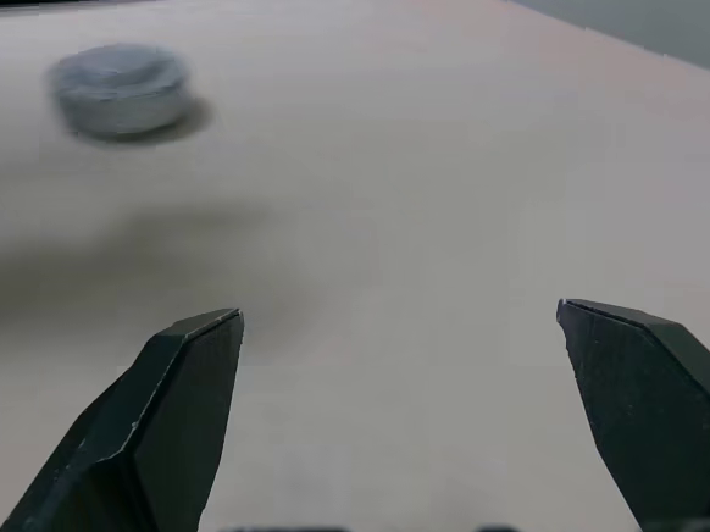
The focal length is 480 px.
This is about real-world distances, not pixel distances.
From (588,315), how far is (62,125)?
13.63 inches

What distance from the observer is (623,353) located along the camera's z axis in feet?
0.264

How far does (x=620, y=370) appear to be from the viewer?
8.1 centimetres

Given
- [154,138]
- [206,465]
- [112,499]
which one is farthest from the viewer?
[154,138]

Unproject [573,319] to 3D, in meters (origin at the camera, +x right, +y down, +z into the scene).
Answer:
(0.044, 0.011, 0.097)

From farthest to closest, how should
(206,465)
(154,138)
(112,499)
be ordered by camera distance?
1. (154,138)
2. (206,465)
3. (112,499)

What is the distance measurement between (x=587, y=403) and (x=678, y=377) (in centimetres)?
2.5

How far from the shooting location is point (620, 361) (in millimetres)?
82

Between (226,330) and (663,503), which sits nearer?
(663,503)

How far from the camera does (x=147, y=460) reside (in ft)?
0.197

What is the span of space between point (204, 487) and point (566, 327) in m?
0.076

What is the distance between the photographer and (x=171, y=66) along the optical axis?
34.0 cm

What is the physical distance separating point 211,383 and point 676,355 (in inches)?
2.89

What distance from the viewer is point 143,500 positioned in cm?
6.0

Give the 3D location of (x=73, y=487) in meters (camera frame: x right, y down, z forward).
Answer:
(-0.032, 0.025, 0.054)

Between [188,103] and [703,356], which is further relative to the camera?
[188,103]

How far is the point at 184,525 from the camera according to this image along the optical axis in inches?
2.74

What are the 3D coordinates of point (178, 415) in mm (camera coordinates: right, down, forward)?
(-25, 22, 69)

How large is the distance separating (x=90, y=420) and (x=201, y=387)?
0.019 m

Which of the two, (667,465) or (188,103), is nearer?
(667,465)

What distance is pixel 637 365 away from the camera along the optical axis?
0.077 m

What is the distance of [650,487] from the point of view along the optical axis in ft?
0.238
